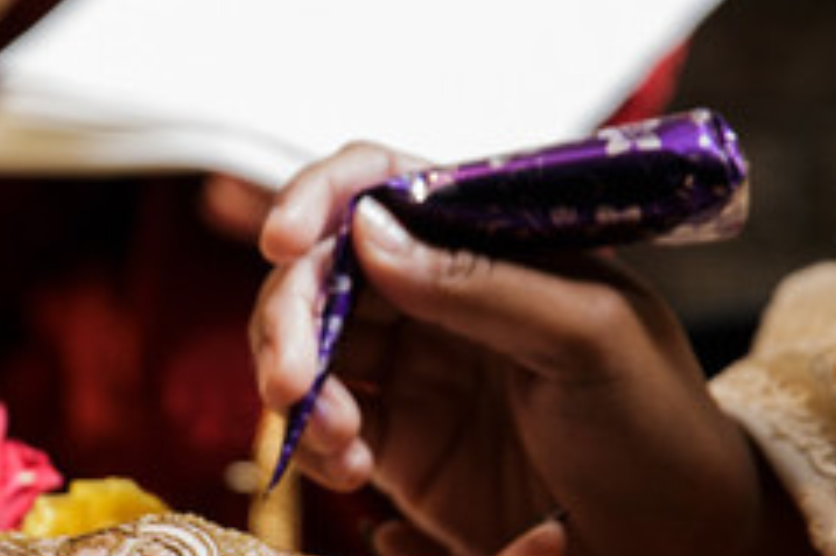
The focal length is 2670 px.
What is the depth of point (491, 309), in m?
0.510
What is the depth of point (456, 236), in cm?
51.1
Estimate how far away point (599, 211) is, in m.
0.504
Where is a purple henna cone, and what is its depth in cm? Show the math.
Pixel: (547, 211)
Opposite edges: (327, 295), (736, 138)
Apparent span = √((736 - 327)² + (295 - 138)²) = 438 px
True span ≈ 8.2 cm
Depth = focal length × true span / apparent span = 2670 × 8.2 / 438 = 50.0 cm
